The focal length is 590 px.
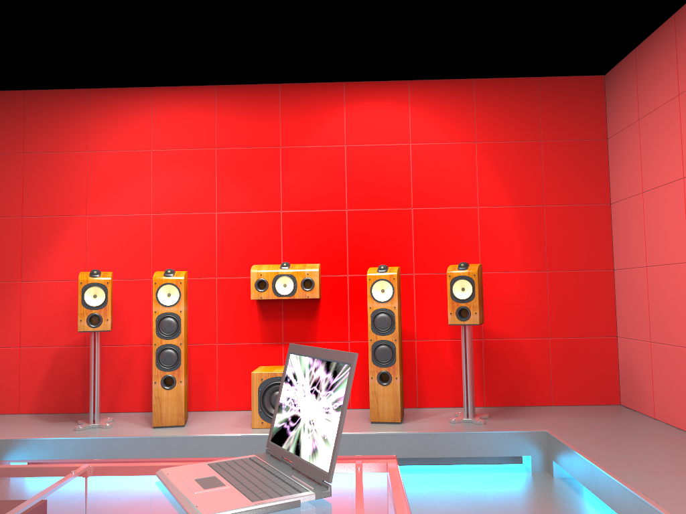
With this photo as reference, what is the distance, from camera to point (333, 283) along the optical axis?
450 centimetres

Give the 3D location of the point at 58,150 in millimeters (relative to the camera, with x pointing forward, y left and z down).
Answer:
(4608, 2206, -829)

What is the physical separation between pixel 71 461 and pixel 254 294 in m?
2.79

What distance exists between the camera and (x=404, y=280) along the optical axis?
4488 millimetres

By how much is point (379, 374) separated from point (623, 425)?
1.55 meters

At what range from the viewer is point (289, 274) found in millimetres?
4278

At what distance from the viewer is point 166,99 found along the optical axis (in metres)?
4.62

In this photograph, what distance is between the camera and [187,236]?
179 inches

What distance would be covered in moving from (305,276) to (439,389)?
1.31 metres

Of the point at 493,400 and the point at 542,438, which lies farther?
the point at 493,400

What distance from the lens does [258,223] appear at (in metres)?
4.54

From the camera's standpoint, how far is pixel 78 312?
3.94 meters

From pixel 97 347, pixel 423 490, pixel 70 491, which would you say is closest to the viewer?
pixel 70 491

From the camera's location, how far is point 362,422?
13.0 feet

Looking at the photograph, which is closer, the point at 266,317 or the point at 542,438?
the point at 542,438

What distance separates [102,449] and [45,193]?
6.82 ft

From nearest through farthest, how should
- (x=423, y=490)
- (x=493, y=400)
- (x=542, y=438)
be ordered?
1. (x=423, y=490)
2. (x=542, y=438)
3. (x=493, y=400)

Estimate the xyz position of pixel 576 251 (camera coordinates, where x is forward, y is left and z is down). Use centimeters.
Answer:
(448, -176, -4)

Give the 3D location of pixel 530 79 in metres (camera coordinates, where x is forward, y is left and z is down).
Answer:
(4.57, -1.44, -1.36)

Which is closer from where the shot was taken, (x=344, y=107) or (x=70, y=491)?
(x=70, y=491)

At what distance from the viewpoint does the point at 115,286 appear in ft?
14.9

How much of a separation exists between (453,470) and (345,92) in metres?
2.84

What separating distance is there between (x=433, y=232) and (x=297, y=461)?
132 inches
